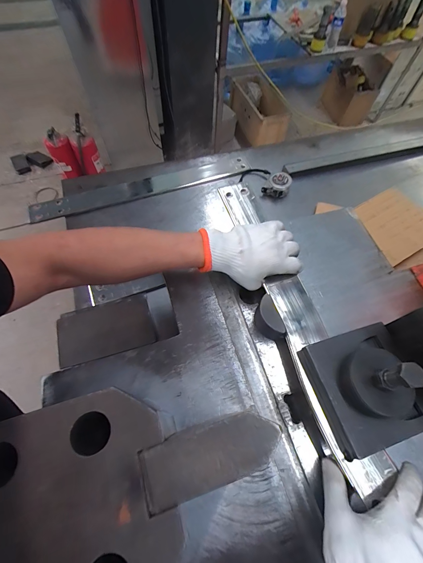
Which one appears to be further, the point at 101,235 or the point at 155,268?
the point at 155,268

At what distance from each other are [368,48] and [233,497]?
246.5 centimetres

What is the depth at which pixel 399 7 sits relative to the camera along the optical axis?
166.2 centimetres

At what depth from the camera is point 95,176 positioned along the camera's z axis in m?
0.721

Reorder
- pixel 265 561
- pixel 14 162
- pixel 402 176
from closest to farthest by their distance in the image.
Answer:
pixel 265 561, pixel 402 176, pixel 14 162

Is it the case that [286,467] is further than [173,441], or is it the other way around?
[286,467]

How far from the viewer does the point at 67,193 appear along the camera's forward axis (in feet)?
2.314

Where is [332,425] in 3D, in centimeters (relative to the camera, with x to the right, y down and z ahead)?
(14.5, 17.2, 32.8)

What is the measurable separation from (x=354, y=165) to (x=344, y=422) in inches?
28.77

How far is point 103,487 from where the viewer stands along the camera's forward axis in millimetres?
189

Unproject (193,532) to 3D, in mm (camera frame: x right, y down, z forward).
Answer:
(-19, 276, 302)

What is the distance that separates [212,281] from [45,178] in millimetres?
2003

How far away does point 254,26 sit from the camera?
213.1 centimetres

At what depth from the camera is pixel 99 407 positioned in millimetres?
210

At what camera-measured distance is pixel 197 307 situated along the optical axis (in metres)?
0.420

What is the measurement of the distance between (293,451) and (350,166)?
0.761 metres

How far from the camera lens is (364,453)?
299 millimetres

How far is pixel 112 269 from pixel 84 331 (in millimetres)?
166

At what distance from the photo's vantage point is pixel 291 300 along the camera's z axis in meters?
0.401

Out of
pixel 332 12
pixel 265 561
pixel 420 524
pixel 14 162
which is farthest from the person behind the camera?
pixel 14 162

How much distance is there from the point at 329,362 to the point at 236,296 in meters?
0.161

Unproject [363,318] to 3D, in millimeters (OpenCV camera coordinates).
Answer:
(237, 57, 430)

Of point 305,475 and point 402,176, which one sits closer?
point 305,475
